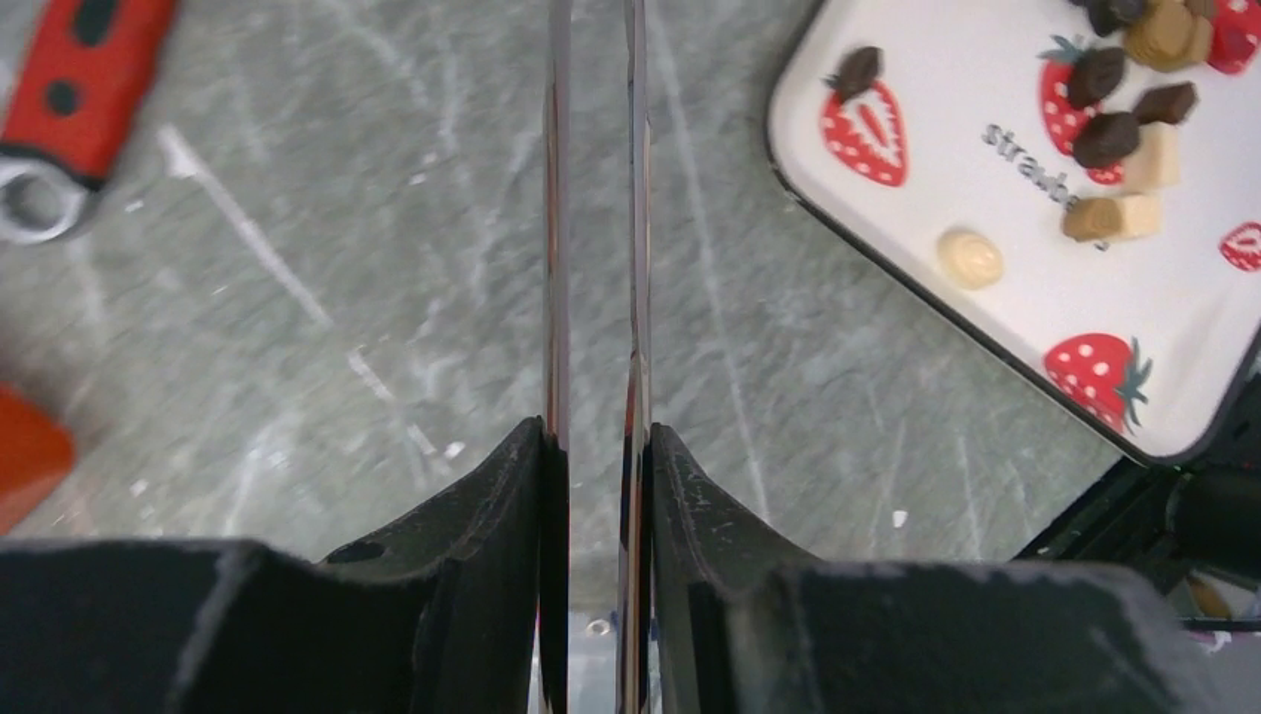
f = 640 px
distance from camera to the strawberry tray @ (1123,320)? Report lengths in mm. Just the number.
380

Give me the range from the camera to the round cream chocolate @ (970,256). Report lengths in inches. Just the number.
13

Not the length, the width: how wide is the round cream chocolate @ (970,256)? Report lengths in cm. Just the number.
3

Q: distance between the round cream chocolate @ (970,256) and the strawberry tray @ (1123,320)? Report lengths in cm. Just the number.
13

